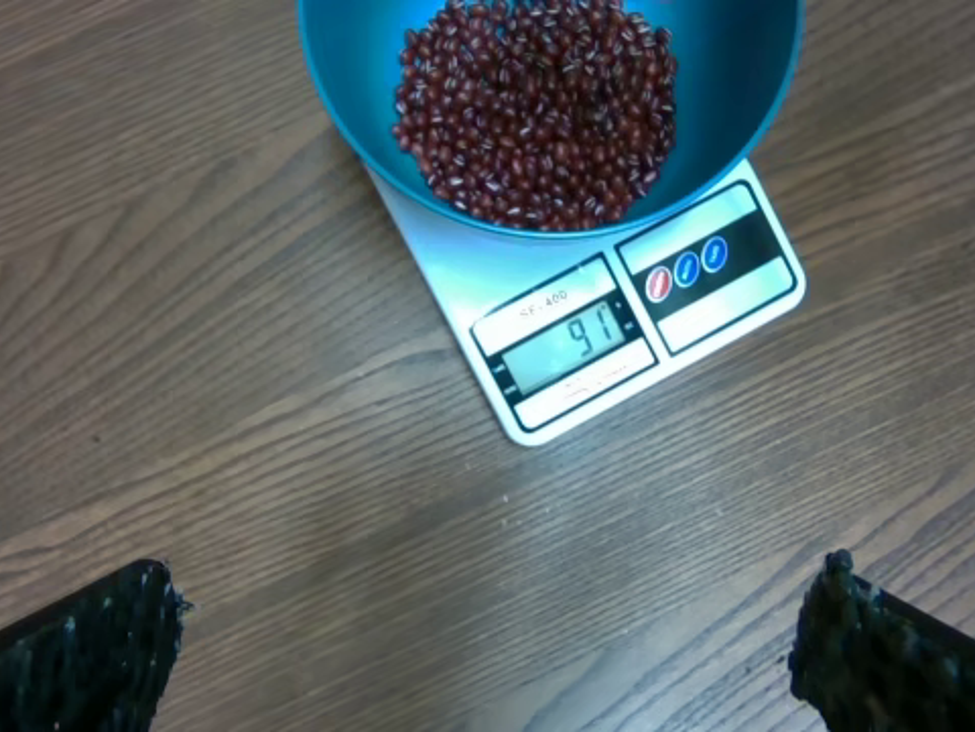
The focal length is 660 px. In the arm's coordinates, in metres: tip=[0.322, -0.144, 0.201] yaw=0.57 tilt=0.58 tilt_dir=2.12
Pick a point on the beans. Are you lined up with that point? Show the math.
Beans: pixel (535, 106)
Spot straight below the gripper: (493, 497)
Offset right in the picture ≈ 0.016 m
Offset up in the picture ≈ 0.158 m
Picture right, in the arm's axes = (cos(yaw), sin(yaw)) = (cos(0.57), sin(0.57)) = (0.842, 0.540)
Picture up, in the arm's axes = (-sin(yaw), cos(yaw)) = (-0.540, 0.842)
Move = offset right × picture right + offset up × picture up = 0.016 × (0.842, 0.540) + 0.158 × (-0.540, 0.842) = (-0.072, 0.142) m
New position = tip + move = (0.322, -0.144) + (-0.072, 0.142) = (0.250, -0.002) m
Length of the move = √((-0.072)² + 0.142²) = 0.159 m
Lined up (within 0.02 m)? 0.159 ≥ 0.02, so no
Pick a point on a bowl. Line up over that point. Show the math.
Bowl: pixel (336, 102)
Spot straight below the gripper: (493, 497)
Offset right in the picture ≈ -0.053 m
Offset up in the picture ≈ 0.135 m
Picture right, in the arm's axes = (cos(yaw), sin(yaw)) = (cos(0.57), sin(0.57)) = (0.842, 0.540)
Picture up, in the arm's axes = (-sin(yaw), cos(yaw)) = (-0.540, 0.842)
Move = offset right × picture right + offset up × picture up = -0.053 × (0.842, 0.540) + 0.135 × (-0.540, 0.842) = (-0.118, 0.085) m
New position = tip + move = (0.322, -0.144) + (-0.118, 0.085) = (0.204, -0.059) m
Length of the move = √((-0.118)² + 0.085²) = 0.145 m
Already lined up (within 0.02 m)? 0.145 ≥ 0.02, so no
